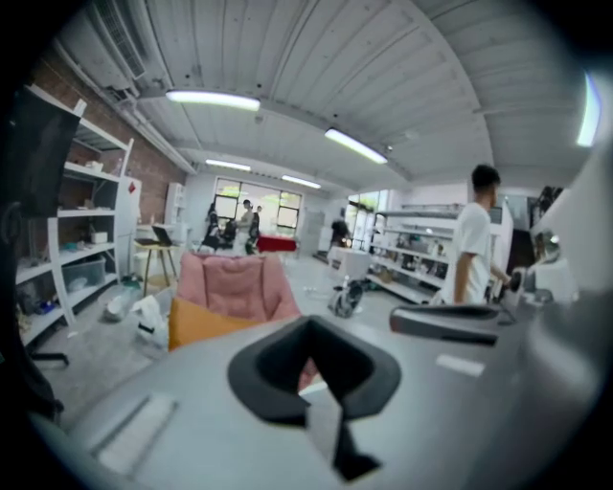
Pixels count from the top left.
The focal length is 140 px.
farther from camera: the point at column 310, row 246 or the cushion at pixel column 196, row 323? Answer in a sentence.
Checking the point at column 310, row 246 against the cushion at pixel column 196, row 323, the farther from the camera turns out to be the point at column 310, row 246.
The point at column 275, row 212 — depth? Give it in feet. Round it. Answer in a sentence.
The camera sees the point at column 275, row 212 at a depth of 17 feet.
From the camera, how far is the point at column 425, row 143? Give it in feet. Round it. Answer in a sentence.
Looking through the camera, the point at column 425, row 143 is about 5 feet away.
